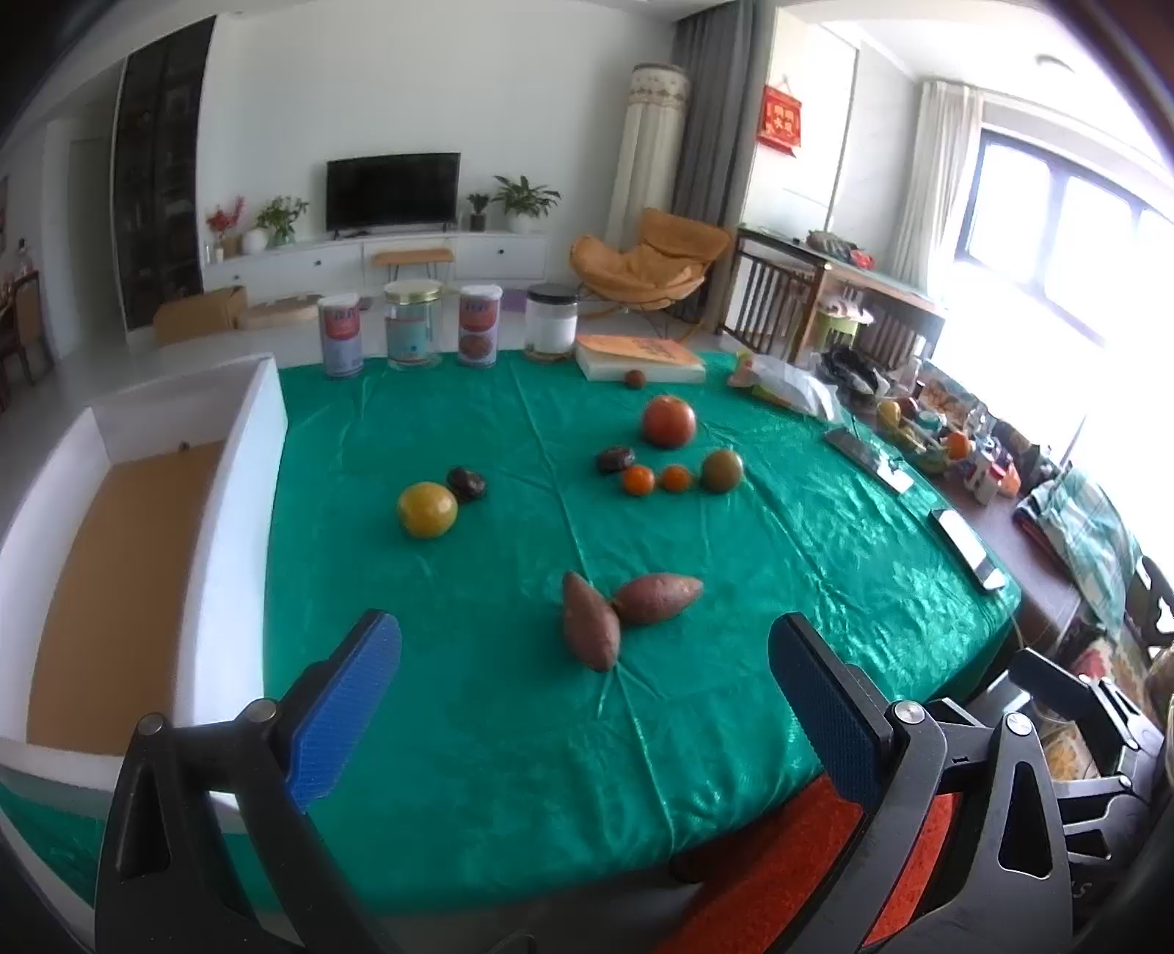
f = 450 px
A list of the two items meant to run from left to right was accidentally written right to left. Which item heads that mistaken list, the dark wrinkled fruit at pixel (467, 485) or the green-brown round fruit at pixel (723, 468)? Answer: the green-brown round fruit
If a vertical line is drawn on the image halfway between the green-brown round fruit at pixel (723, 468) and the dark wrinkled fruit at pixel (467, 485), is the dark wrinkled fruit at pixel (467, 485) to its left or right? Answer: left
